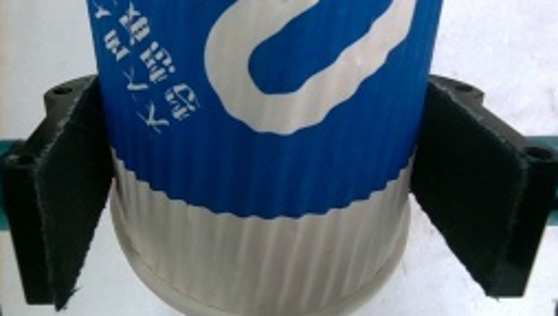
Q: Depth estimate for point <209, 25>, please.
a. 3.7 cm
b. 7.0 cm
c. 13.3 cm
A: b
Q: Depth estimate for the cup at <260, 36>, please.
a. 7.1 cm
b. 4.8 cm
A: a
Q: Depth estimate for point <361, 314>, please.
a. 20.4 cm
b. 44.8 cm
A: a
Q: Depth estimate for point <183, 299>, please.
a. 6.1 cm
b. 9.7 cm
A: b
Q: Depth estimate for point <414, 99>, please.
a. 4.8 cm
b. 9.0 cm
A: b
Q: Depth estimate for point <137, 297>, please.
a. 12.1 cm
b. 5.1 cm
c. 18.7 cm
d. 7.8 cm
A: c
